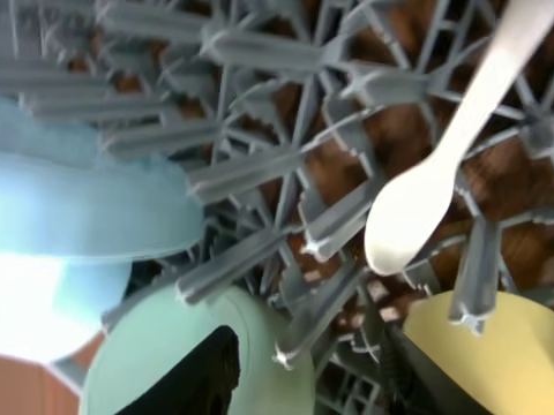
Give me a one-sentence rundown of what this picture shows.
A close-up of a grey dish rack with upright prongs, holding blue, green and yellow dishware and a pale spoon, with dark gripper fingers at the bottom edge.

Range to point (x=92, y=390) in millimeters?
182 mm

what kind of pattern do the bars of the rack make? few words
a criss-cross grid

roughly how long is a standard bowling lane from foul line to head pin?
A standard bowling lane is about 18 metres (60 feet) from the foul line to the head pin.

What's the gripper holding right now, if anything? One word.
Nothing

